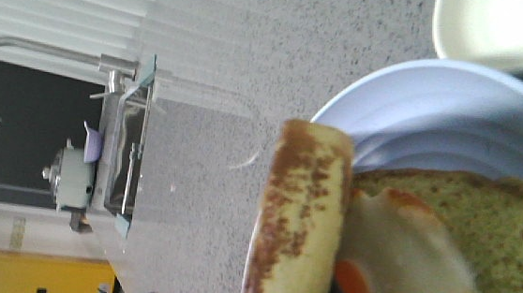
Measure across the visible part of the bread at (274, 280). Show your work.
Actual size ≈ 1.8 cm
Opposite edges: (244, 274), (328, 291)
Size in the image = sqrt((328 - 244)^2 + (291 - 274)^2) = 86 px
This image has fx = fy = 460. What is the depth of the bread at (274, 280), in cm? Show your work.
Distance from the camera = focal length * actual size / size in the image = 460 * 1.8 / 86 = 9.6 cm
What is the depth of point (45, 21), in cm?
127.2
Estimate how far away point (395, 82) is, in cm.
19.2
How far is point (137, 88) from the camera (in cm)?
103.8
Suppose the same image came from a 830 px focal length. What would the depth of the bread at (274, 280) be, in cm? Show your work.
Distance from the camera = focal length * actual size / size in the image = 830 * 1.8 / 86 = 17.4 cm
